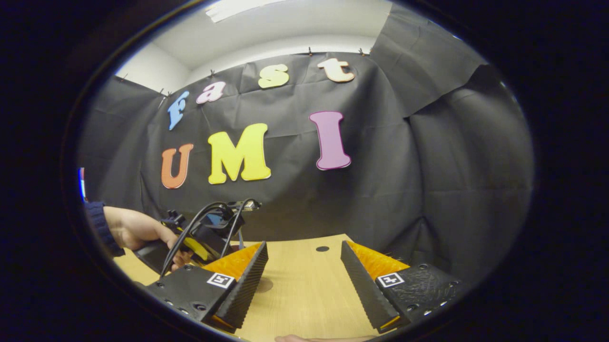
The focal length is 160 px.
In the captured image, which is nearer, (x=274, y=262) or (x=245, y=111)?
(x=274, y=262)

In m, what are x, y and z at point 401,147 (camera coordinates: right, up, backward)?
(0.471, 0.154, -0.633)

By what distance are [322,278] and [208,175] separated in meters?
0.776

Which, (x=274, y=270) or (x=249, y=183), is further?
(x=249, y=183)

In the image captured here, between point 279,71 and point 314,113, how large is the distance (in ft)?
1.689

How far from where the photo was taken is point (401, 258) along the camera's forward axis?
59.9cm

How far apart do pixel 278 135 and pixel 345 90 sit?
0.476 m

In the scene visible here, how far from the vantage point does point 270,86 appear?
2.624ft

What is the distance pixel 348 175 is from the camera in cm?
67.9

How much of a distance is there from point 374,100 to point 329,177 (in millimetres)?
542

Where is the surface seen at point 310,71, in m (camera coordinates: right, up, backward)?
(0.032, 0.794, -0.796)

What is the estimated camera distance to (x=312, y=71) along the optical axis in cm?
79.4

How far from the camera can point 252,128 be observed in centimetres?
74.7

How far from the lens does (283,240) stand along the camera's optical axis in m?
0.679

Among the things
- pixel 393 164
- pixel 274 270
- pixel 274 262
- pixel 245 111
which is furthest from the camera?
pixel 245 111

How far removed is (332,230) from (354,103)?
0.743 meters

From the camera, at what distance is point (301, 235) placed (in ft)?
2.235

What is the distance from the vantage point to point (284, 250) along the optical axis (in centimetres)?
57.1

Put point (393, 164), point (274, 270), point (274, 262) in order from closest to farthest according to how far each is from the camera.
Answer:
point (274, 270) < point (274, 262) < point (393, 164)

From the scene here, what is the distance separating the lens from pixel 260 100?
788mm

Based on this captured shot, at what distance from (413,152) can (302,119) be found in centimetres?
59.3

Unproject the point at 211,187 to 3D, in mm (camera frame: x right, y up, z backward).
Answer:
(-512, -76, -707)

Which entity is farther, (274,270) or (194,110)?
(194,110)
